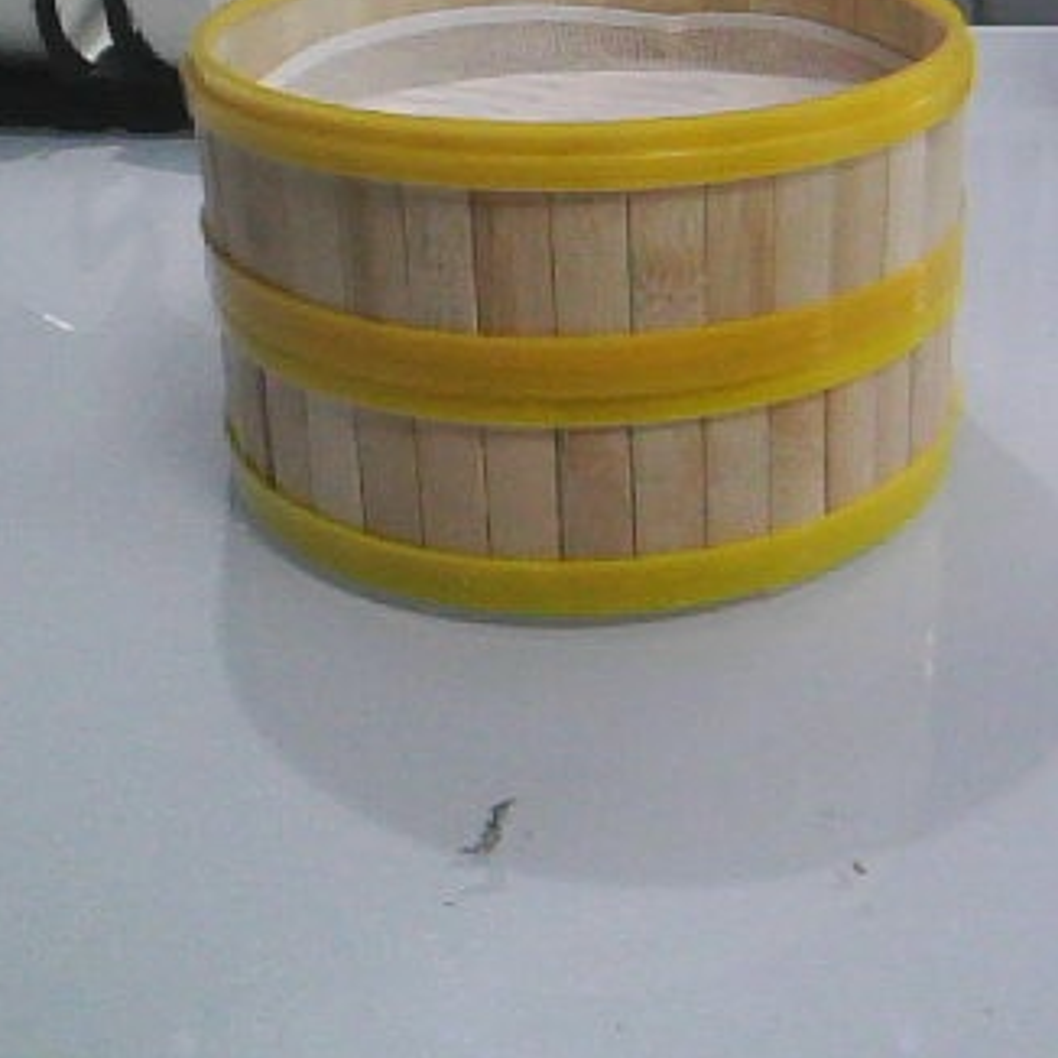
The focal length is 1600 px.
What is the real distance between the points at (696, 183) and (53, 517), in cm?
22.3
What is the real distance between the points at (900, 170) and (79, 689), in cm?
23.5
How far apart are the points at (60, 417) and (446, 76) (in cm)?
16.7
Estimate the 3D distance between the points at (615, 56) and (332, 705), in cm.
26.4
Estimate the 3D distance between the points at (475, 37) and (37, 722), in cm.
27.2
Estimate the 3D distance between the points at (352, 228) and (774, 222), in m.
0.10
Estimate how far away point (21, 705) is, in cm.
37.8
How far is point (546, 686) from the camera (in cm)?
38.4
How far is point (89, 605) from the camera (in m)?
0.41
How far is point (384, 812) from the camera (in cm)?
34.3
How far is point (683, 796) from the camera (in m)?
0.35
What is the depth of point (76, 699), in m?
0.38
